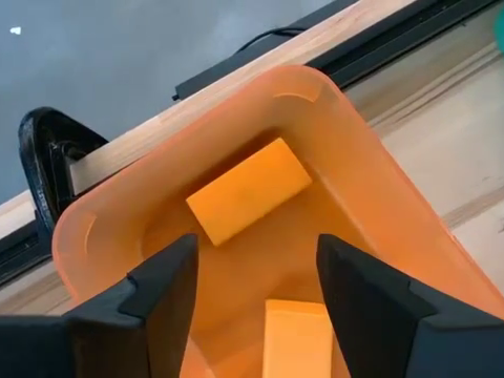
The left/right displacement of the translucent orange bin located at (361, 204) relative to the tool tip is 5.6cm to the right.
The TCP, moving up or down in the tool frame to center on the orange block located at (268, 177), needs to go 0.2cm up.
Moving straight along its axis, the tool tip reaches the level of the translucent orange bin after 6.6cm.
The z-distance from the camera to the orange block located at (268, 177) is 17.6cm.
